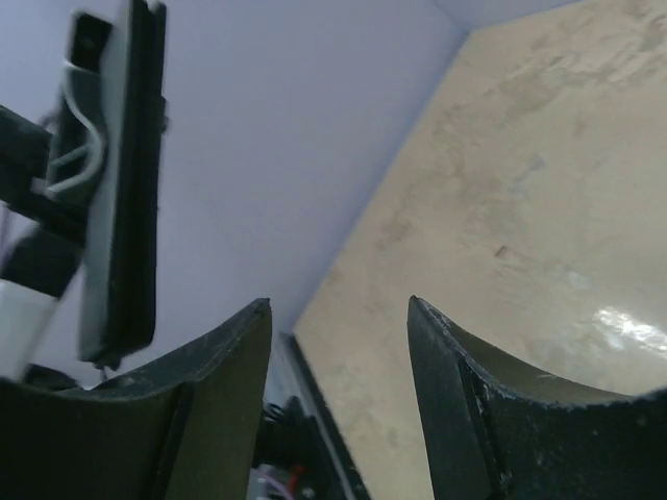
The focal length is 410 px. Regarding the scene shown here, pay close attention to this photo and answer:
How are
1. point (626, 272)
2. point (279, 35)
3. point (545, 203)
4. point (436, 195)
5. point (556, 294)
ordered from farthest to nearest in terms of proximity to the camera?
1. point (279, 35)
2. point (436, 195)
3. point (545, 203)
4. point (556, 294)
5. point (626, 272)

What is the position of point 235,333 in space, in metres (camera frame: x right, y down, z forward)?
(-0.027, 0.020, 0.105)

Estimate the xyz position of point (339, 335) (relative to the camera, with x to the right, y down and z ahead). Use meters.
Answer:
(-0.005, 0.140, 0.722)

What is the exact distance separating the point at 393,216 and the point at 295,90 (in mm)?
294

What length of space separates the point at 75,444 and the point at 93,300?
19.2 centimetres

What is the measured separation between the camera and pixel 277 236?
832 millimetres

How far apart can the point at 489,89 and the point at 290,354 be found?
24.27 inches

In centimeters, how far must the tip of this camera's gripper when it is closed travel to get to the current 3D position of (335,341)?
59.0

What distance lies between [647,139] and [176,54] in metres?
0.678

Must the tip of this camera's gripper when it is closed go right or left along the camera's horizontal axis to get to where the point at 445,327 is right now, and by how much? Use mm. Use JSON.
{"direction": "right", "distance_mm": 29}

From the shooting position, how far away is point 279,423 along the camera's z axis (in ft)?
2.151

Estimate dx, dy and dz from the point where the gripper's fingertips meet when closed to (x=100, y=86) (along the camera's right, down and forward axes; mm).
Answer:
(-160, -132, 122)

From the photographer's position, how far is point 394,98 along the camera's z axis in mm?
814

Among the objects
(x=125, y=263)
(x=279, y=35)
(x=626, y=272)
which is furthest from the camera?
(x=279, y=35)

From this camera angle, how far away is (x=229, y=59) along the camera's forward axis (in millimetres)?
703

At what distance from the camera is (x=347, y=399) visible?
2.044 ft

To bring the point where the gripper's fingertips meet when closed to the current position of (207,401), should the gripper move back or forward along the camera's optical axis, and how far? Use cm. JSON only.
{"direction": "back", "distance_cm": 7.1}

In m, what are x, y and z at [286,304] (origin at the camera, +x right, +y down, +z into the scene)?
(-0.120, 0.104, 0.886)

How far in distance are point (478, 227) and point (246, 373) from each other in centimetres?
49.6

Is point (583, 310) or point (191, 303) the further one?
point (191, 303)

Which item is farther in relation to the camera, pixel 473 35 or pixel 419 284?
pixel 473 35

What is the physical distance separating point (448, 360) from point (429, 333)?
19 mm

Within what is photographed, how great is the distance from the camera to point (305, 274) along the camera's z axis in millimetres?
876

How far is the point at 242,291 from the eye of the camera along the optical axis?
2.778 ft

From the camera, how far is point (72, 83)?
0.271 meters

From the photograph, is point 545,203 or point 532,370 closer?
point 532,370

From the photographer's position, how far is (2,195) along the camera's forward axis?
345 mm
